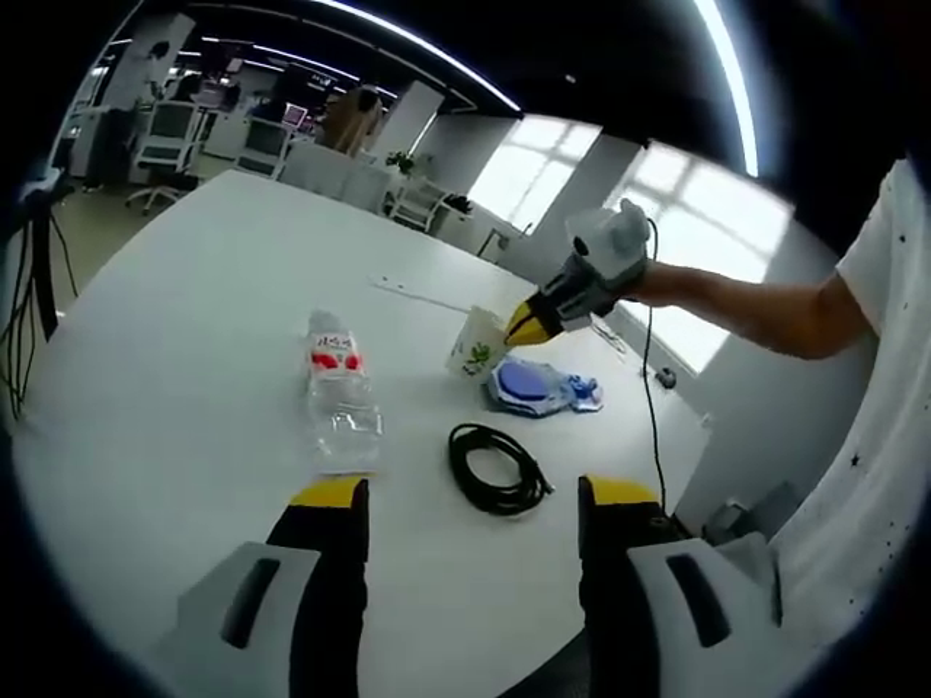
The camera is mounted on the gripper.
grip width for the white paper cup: 56 mm
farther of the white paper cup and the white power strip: the white power strip
